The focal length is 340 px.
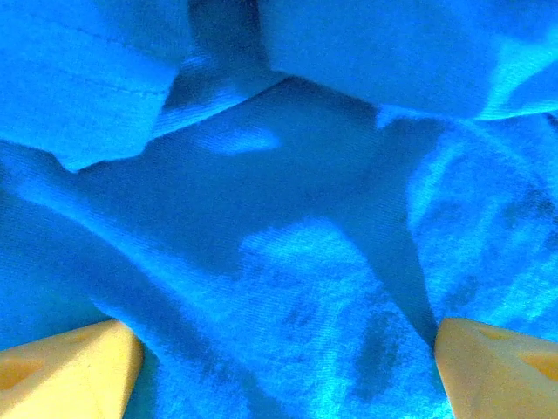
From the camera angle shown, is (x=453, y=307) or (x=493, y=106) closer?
(x=493, y=106)

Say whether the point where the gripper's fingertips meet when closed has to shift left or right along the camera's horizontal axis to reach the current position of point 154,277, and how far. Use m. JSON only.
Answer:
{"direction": "left", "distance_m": 0.033}

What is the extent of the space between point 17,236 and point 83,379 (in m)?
0.038

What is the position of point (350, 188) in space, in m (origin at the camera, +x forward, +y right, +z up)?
(0.084, 0.017, 0.005)

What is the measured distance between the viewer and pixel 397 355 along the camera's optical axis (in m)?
0.090

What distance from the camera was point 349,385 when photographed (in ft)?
0.299

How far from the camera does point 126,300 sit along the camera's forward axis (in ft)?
0.279

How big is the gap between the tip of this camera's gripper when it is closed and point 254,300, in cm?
1.6

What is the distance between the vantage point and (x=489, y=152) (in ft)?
0.282

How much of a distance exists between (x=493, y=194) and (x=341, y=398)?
0.220ft

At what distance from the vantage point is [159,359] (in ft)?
0.288

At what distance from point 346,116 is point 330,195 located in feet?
0.064

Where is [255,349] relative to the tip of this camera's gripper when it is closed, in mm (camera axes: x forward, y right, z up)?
(-5, -8, -2)

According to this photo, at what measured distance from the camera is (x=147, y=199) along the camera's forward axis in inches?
3.27

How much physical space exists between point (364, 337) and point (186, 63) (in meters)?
0.080

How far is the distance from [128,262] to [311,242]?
46 mm

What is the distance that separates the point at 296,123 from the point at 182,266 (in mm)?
44

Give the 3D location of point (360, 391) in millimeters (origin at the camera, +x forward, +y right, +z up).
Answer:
(92, 22, -49)

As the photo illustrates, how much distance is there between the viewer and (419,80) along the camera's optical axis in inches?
2.72

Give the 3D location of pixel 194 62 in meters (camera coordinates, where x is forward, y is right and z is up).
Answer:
(0.077, -0.019, 0.033)

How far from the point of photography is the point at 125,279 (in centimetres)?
8.5

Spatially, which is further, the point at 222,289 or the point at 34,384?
the point at 222,289

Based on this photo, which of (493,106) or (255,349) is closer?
(493,106)

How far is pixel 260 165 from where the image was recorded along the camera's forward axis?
0.083 m
